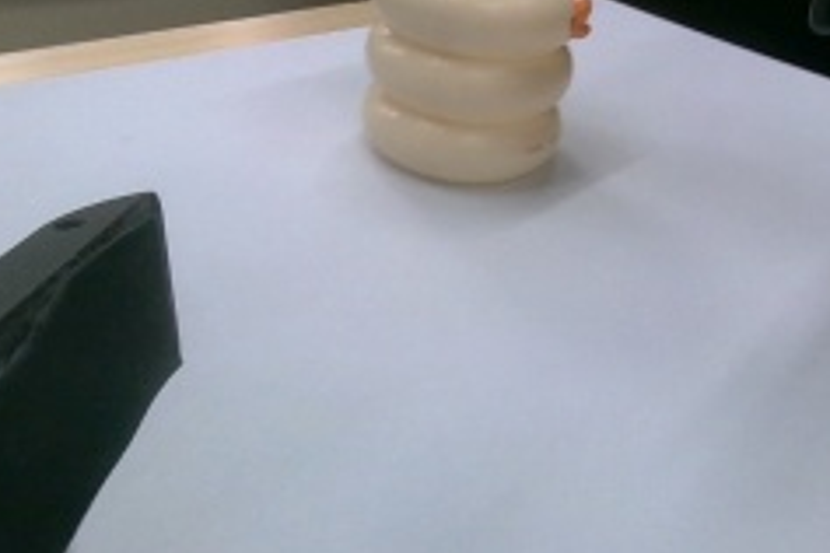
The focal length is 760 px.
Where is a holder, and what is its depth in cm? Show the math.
Pixel: (471, 64)
Edges: (373, 35), (568, 77)
Size in the image = √((568 − 373)² + (77 − 35)²) = 199 px
Physical size ≈ 9.3 cm
Distance = focal length × physical size / size in the image = 760 × 9.3 / 199 = 35.5 cm
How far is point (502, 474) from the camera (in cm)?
22.3
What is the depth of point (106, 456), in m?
0.073
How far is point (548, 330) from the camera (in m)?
0.282
